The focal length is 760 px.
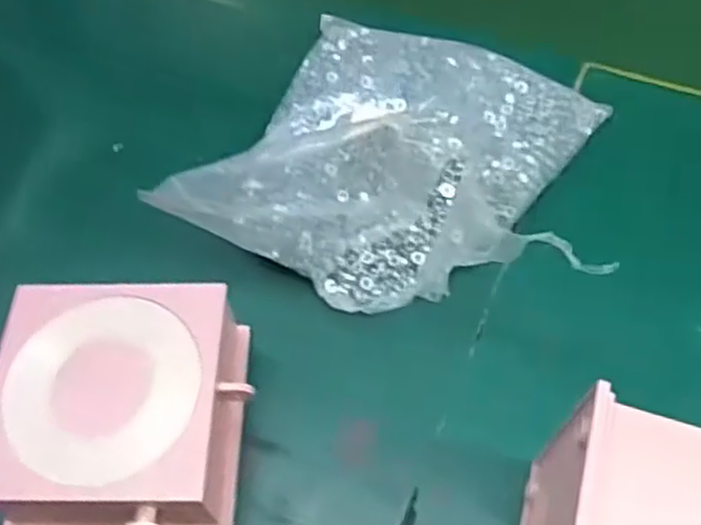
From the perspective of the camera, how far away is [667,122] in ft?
1.659

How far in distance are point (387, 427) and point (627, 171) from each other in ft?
0.823

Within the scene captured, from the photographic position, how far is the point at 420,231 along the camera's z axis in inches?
16.45

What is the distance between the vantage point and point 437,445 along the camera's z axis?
38.2 cm

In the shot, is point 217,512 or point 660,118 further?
point 660,118

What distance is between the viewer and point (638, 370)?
0.399 metres

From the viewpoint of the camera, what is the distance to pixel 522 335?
0.411 metres

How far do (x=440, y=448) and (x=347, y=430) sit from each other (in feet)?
0.154

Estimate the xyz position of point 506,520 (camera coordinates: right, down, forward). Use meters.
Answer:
(0.073, 0.120, 0.362)

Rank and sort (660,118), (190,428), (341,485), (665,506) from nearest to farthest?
1. (665,506)
2. (190,428)
3. (341,485)
4. (660,118)

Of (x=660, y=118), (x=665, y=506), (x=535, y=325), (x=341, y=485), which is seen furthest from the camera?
(x=660, y=118)

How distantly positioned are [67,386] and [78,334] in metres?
0.026

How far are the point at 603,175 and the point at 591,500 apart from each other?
29.9 cm

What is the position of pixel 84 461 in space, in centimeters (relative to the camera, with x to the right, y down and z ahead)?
(-11.2, 8.3, 32.0)

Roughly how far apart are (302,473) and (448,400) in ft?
0.271

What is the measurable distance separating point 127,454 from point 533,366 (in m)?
0.208

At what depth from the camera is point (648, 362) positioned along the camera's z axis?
400 millimetres

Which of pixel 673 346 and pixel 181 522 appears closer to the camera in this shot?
pixel 181 522

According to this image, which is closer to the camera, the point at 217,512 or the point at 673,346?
the point at 217,512

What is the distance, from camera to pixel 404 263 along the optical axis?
415 mm

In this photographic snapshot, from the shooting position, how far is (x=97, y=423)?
1.081ft

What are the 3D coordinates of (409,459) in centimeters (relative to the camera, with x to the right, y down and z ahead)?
(2.9, 9.7, 37.8)

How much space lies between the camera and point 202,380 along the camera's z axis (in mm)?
341
